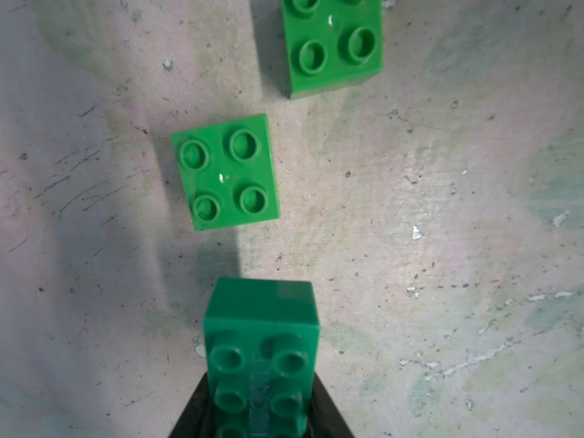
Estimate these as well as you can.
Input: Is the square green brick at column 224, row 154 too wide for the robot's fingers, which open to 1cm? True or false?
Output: True.
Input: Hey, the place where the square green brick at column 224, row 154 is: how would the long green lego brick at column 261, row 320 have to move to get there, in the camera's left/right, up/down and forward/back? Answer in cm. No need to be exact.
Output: 1cm to the left / 5cm up / 1cm forward.
